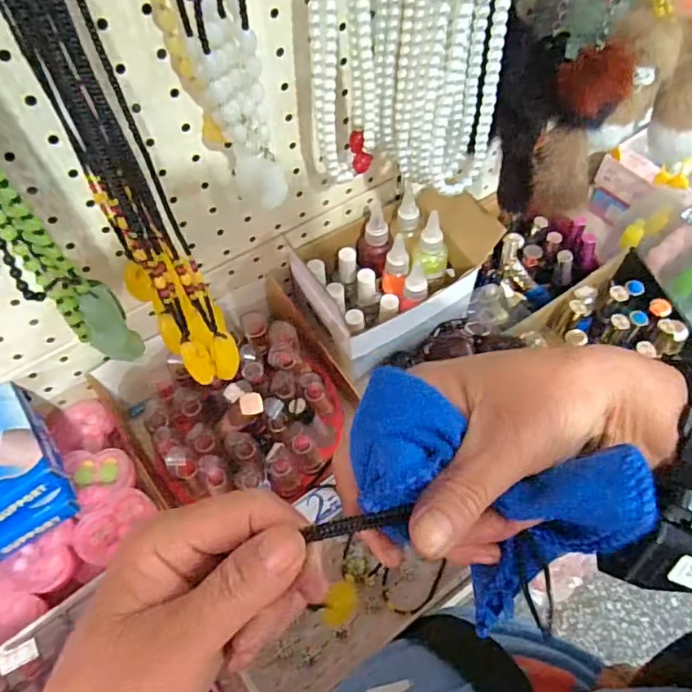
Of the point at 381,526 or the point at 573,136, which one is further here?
the point at 573,136

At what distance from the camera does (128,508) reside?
0.429 m

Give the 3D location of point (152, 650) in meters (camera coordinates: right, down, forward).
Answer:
(-0.064, 0.101, 0.189)

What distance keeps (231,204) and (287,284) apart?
0.133 meters

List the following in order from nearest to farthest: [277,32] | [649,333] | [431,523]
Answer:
[431,523] → [277,32] → [649,333]

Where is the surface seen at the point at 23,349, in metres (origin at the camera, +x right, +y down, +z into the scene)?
(-0.236, 0.002, 0.419)

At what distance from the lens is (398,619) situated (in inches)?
16.25

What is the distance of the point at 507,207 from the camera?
1.549 feet

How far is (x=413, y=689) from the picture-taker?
1.049ft

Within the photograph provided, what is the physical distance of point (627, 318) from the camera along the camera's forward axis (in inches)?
22.39

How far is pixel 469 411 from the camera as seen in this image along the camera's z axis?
222mm

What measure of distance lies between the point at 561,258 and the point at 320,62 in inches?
15.94

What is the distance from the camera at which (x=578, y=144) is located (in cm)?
38.4

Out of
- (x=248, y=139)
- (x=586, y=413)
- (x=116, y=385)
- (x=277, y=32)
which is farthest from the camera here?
(x=116, y=385)

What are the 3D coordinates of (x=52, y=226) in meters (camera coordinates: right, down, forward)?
(-0.185, -0.076, 0.360)

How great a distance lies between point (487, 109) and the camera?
346mm

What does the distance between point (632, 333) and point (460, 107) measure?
350mm

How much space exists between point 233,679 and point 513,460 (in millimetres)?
302

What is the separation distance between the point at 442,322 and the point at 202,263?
0.231m

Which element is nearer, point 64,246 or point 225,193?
point 64,246

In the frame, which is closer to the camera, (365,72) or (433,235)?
(365,72)

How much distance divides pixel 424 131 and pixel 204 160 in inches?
6.01

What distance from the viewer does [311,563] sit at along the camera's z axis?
0.205 meters
